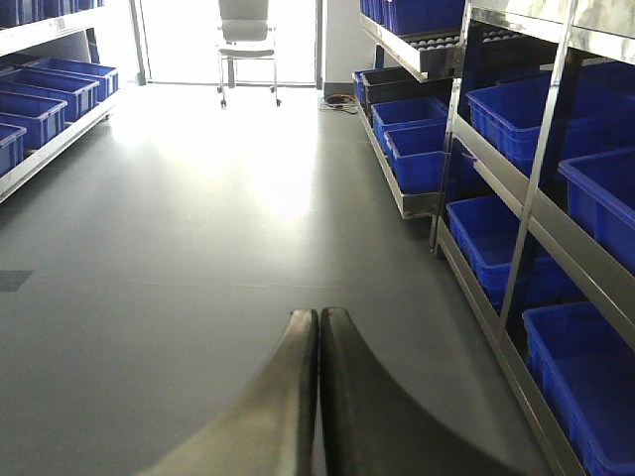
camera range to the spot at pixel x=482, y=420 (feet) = 4.1
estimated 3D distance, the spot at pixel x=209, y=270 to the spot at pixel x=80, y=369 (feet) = 1.9
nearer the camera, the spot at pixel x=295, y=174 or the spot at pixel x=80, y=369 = spot at pixel x=80, y=369
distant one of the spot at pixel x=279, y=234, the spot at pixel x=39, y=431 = spot at pixel x=279, y=234
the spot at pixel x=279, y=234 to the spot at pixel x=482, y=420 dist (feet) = 3.8
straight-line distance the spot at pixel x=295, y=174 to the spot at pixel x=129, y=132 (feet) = 4.7
